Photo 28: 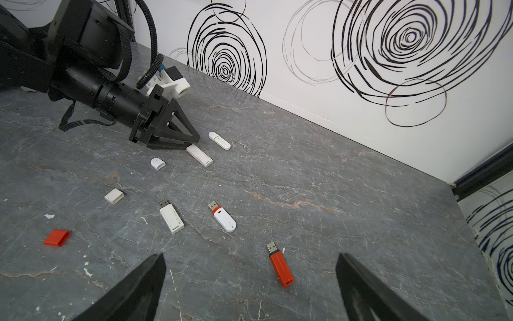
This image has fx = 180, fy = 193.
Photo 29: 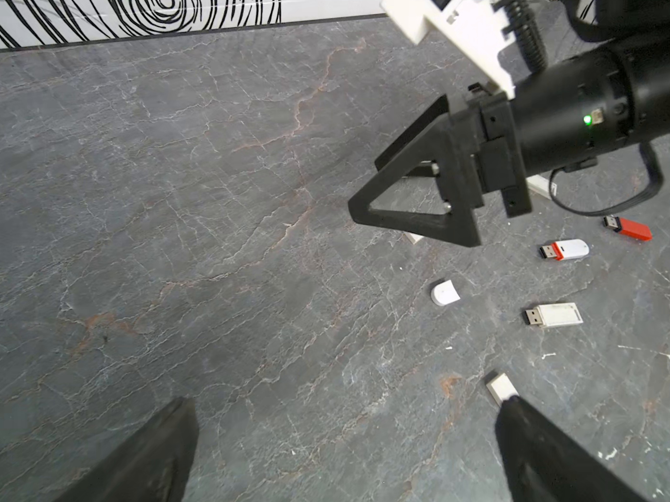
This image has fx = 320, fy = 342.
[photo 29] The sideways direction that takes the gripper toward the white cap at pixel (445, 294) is right.
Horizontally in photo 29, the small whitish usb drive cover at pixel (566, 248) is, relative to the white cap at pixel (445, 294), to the right.
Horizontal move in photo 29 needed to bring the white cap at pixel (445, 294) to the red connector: right.
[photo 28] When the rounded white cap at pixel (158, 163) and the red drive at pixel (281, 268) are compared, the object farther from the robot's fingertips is the rounded white cap.
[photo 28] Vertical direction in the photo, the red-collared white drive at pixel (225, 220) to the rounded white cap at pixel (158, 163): up.
